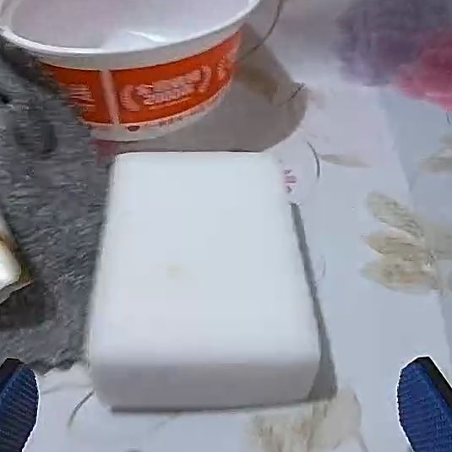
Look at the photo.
Question: Looking at the picture, what's the actual width of the white foam block at [202, 299]?
Answer: 6.8 centimetres

